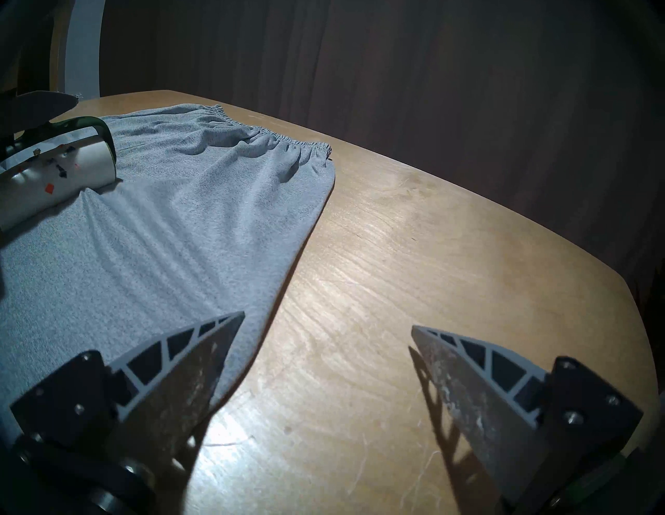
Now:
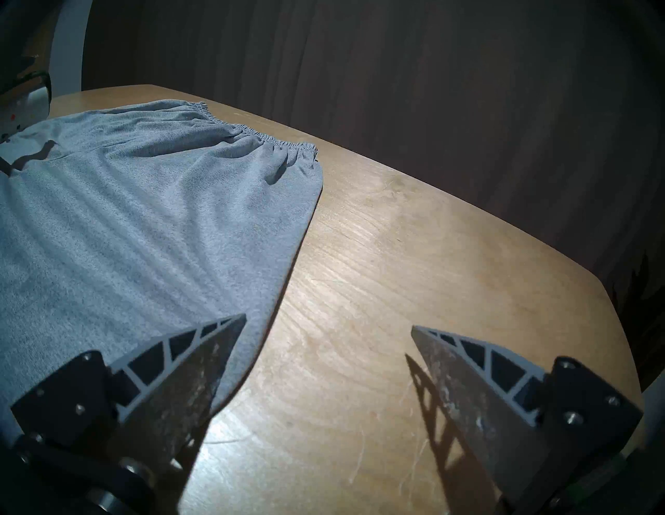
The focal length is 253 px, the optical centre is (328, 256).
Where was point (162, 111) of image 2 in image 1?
[180, 115]
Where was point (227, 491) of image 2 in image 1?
[220, 495]
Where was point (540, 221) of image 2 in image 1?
[564, 219]
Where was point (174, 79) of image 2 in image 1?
[193, 83]
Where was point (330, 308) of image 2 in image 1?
[337, 310]
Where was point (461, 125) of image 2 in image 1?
[481, 121]
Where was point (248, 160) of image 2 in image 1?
[263, 160]
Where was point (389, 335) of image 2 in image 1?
[399, 338]
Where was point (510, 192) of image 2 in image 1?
[533, 190]
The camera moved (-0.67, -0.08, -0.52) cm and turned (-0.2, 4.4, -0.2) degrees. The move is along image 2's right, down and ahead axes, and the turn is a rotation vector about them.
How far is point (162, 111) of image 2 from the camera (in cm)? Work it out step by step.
In image 1: (180, 115)
Lens distortion: too large to triangulate
Depth ≈ 35.9 cm
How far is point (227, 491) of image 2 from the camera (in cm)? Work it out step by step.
In image 1: (220, 495)
Lens distortion: too large to triangulate
Depth ≈ 6.7 cm
